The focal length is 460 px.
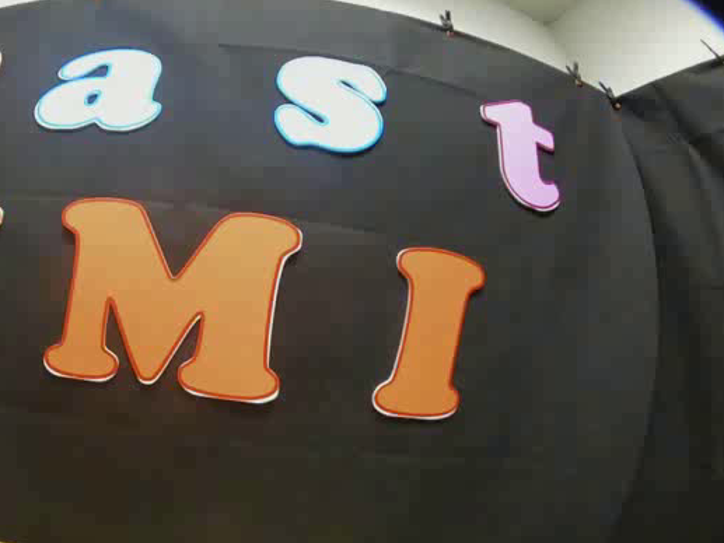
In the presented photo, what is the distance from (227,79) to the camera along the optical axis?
0.736m

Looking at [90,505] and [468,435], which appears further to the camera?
[468,435]

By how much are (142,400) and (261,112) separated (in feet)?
1.851

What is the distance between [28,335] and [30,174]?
1.022 feet

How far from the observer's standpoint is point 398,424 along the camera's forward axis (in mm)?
694

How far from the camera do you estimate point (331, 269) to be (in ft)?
2.324

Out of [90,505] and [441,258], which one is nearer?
[90,505]

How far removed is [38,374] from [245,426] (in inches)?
13.15

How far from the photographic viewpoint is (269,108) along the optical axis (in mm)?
740

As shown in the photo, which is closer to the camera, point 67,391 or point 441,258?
point 67,391

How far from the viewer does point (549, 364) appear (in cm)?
80.2

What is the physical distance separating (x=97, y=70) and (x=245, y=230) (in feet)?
1.505

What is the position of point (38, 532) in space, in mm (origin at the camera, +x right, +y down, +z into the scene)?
(-498, 461, 485)

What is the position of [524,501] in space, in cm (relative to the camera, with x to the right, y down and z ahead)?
(34.8, 44.0, 74.7)

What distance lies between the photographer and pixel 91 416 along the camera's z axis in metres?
0.557

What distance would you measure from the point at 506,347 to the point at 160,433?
59.4cm

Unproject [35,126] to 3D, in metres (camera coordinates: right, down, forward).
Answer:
(-0.506, -0.333, 0.629)

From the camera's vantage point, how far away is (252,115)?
729mm

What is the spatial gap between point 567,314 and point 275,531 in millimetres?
687

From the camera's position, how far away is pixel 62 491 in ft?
1.691

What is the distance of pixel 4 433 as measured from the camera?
0.508 metres
